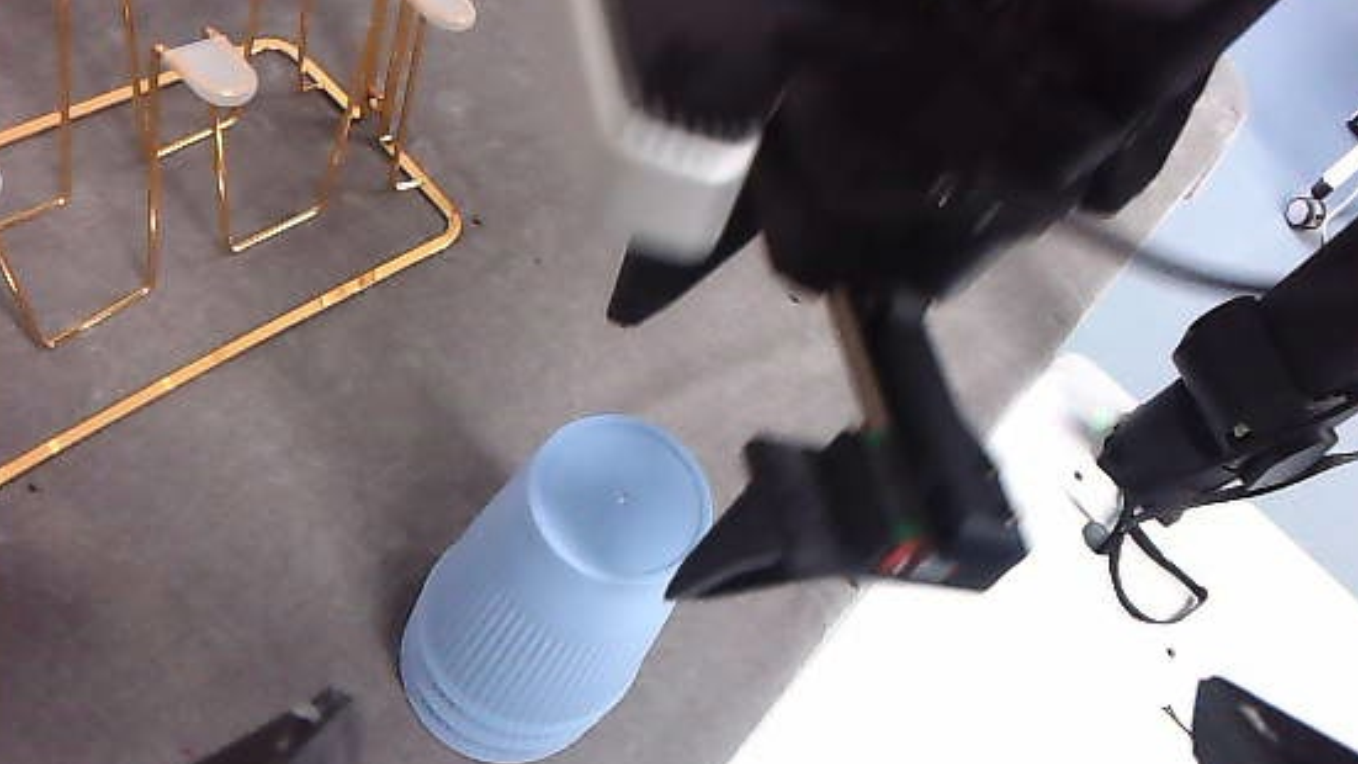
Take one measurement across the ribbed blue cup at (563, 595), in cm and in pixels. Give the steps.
Actual size ≈ 7.2 cm
Edge pixels: (476, 518), (640, 663)
Apparent size = √((640 − 476)² + (663 − 518)²) = 219 px
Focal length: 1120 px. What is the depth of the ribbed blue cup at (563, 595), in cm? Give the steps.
Depth = focal length × actual size ÷ apparent size = 1120 × 7.2 ÷ 219 = 36.8 cm
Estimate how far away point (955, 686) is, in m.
0.53
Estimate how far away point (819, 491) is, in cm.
25.1
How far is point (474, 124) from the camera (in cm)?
56.3
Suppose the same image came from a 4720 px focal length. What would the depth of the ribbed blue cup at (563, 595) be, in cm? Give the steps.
Depth = focal length × actual size ÷ apparent size = 4720 × 7.2 ÷ 219 = 155.2 cm
